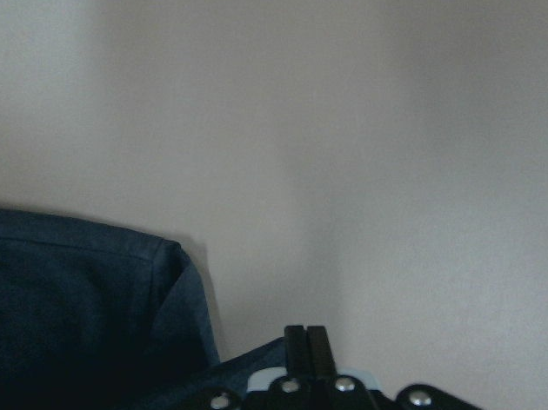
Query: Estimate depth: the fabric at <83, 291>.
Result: That's 19.0 cm.
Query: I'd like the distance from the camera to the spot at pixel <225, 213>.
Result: 22.4 cm.
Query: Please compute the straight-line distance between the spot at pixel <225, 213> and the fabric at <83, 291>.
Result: Approximately 8.0 cm.
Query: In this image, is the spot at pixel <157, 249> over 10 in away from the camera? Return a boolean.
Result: false
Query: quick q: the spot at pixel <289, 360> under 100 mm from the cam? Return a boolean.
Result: false
